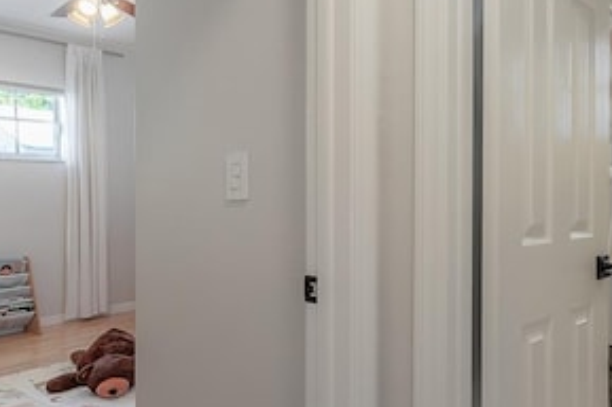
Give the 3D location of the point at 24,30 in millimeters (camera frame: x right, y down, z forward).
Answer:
(-2335, -1436, 4743)

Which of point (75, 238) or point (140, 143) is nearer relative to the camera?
point (140, 143)

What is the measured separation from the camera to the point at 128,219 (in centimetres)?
547

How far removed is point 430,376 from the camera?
101 centimetres

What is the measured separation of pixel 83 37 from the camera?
4969mm

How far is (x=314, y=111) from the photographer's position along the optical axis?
1.11 m

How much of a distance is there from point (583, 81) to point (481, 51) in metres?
0.44

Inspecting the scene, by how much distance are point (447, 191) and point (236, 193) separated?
0.59m

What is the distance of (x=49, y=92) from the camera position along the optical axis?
4.98 meters

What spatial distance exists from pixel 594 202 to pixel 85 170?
4.60m

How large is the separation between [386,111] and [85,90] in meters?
4.60

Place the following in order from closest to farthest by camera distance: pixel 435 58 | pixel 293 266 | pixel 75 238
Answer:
pixel 435 58
pixel 293 266
pixel 75 238

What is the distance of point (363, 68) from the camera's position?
1.05 m

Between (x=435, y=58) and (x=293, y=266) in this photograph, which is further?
(x=293, y=266)

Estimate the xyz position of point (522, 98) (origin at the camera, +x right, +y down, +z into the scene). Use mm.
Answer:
(464, -221, 1128)

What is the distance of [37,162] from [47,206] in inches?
15.6

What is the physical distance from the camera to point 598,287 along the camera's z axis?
1.40 meters

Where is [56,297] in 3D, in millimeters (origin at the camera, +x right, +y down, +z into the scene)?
(-2224, 860, 4983)

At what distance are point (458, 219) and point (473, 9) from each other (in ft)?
1.36

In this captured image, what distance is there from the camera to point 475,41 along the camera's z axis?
1.10m

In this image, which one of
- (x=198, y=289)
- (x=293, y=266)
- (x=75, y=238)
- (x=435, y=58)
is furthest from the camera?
(x=75, y=238)

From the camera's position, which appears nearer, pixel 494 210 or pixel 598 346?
pixel 494 210

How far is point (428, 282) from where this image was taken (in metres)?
1.02
